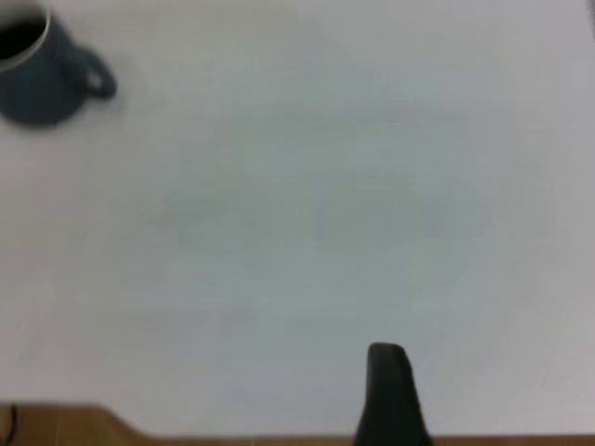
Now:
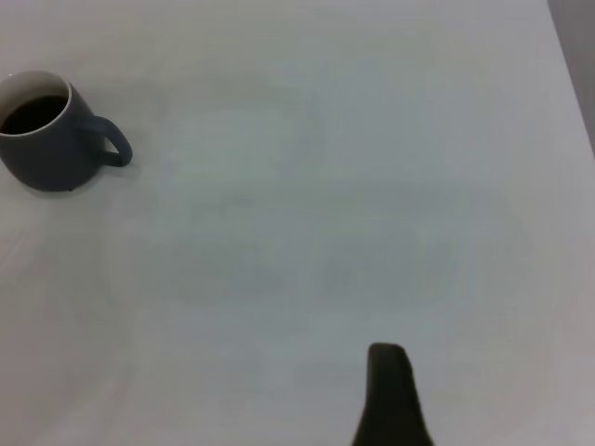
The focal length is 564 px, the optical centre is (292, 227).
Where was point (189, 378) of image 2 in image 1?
[183, 322]
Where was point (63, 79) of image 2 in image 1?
[42, 4]
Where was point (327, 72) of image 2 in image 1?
out of view
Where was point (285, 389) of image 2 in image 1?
[281, 333]
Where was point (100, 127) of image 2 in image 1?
[82, 58]
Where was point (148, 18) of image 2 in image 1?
out of view
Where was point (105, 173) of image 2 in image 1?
[90, 105]
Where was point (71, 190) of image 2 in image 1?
[54, 124]
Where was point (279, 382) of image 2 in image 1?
[275, 326]
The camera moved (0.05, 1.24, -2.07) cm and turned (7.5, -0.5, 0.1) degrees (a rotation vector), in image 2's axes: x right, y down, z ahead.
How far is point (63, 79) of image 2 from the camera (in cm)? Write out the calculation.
Match in image 1: (42, 4)
Lens distortion: small
Without the rotation = (42, 4) rotated by (-7.5, 0.5, -0.1) degrees = (58, 87)
Disparity in y = 87 − 79 = 8 px, too small to triangulate
Estimated depth ≈ 50.9 cm
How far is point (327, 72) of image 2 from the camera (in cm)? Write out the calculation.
Match in image 1: out of view, so can't triangulate
Estimated depth ≈ 63.4 cm
